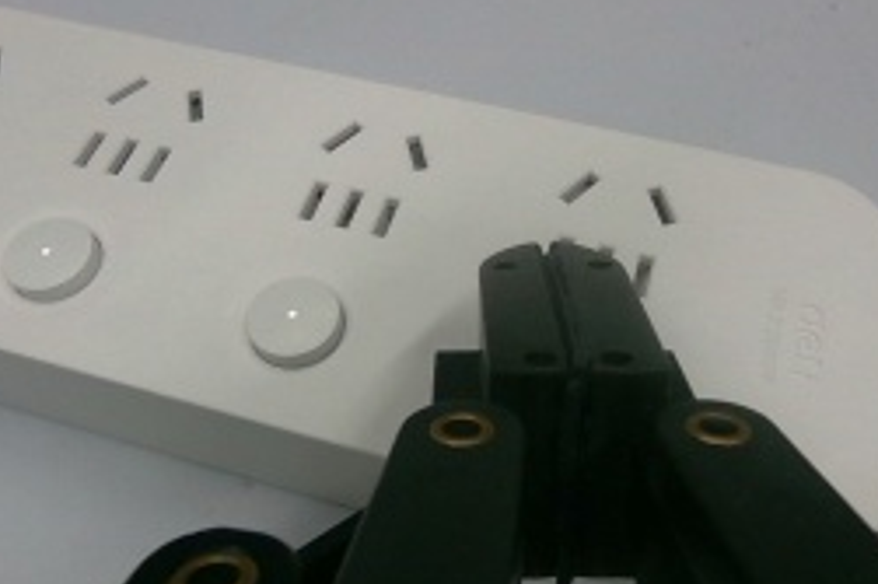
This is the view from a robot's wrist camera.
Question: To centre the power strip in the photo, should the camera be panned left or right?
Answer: left

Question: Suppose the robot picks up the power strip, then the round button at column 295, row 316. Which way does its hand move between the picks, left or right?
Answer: right

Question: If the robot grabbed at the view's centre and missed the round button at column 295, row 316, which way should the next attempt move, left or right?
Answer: left

